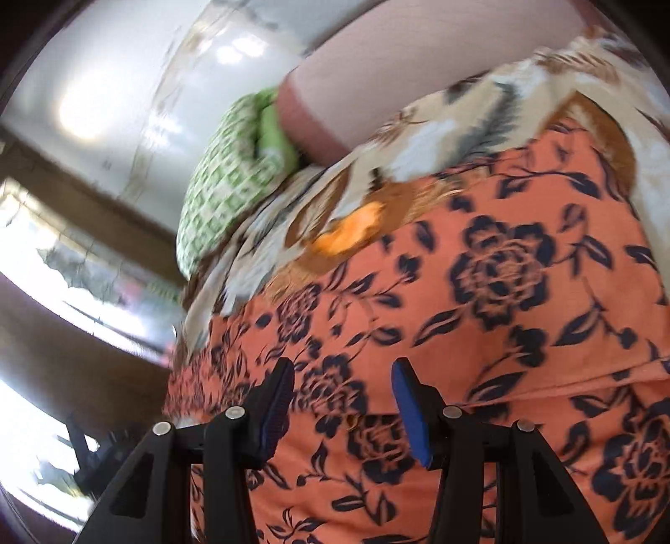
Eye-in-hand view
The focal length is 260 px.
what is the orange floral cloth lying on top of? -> a cream and brown leaf-patterned fabric
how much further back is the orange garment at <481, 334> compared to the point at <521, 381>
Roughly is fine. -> about 3cm
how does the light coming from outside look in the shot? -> it's very bright and washed out on the left.
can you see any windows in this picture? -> yes, there are bright windows on the left side.
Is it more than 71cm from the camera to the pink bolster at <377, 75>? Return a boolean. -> false
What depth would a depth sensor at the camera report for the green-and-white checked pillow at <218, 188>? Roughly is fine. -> about 48cm
